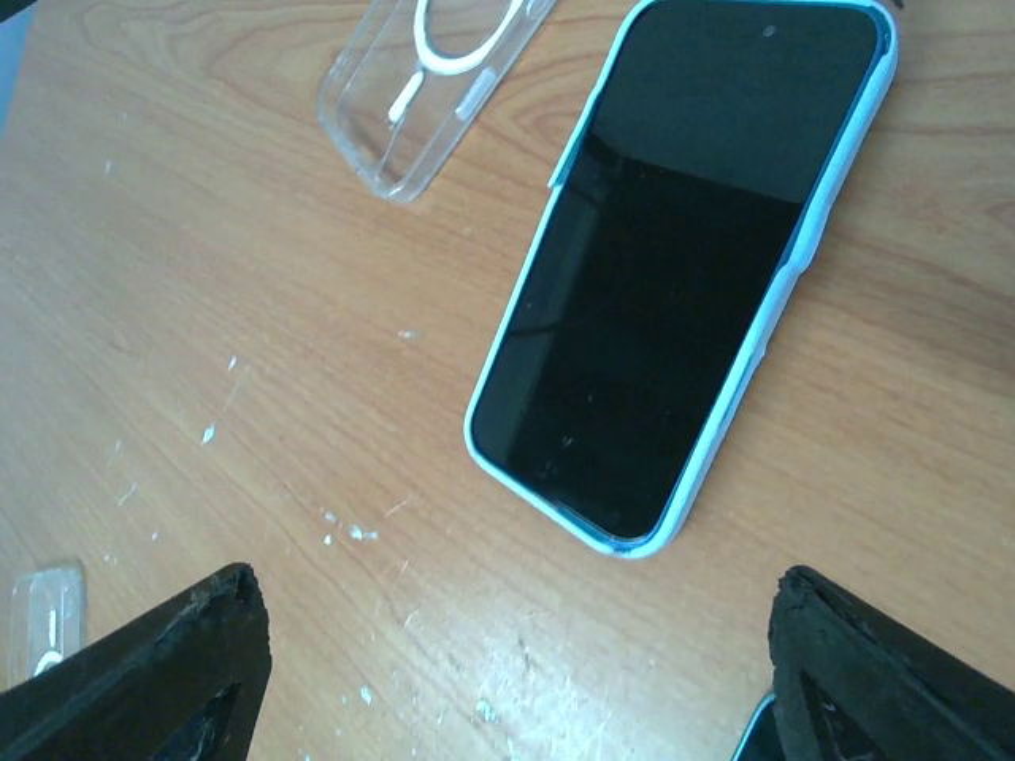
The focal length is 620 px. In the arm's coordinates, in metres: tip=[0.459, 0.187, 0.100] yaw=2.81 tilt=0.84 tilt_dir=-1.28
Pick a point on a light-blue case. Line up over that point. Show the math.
Light-blue case: at (882, 70)
Where the gripper would land: (696, 543)
Error right in the image ≈ 0.056 m
Error up in the image ≈ 0.109 m
Image right, in the arm's axes = (cos(yaw), sin(yaw)) = (cos(2.81), sin(2.81)) = (-0.946, 0.326)
Image up, in the arm's axes = (-sin(yaw), cos(yaw)) = (-0.326, -0.946)
Move = error right · image right + error up · image up = 0.056 · (-0.946, 0.326) + 0.109 · (-0.326, -0.946) = (-0.089, -0.085) m
Target = tip + move = (0.459, 0.187) + (-0.089, -0.085) = (0.370, 0.102) m
Length of the move = √((-0.089)² + (-0.085)²) = 0.123 m
Lined up already (within 0.02 m)? 0.123 ≥ 0.02, so no
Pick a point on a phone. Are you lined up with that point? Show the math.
Phone: at (723, 122)
Where the gripper would land: (696, 543)
Error right in the image ≈ 0.020 m
Error up in the image ≈ 0.108 m
Image right, in the arm's axes = (cos(yaw), sin(yaw)) = (cos(2.81), sin(2.81)) = (-0.946, 0.326)
Image up, in the arm's axes = (-sin(yaw), cos(yaw)) = (-0.326, -0.946)
Move = error right · image right + error up · image up = 0.020 · (-0.946, 0.326) + 0.108 · (-0.326, -0.946) = (-0.054, -0.096) m
Target = tip + move = (0.459, 0.187) + (-0.054, -0.096) = (0.405, 0.091) m
Length of the move = √((-0.054)² + (-0.096)²) = 0.110 m
Lined up (within 0.02 m)? 0.110 ≥ 0.02, so no
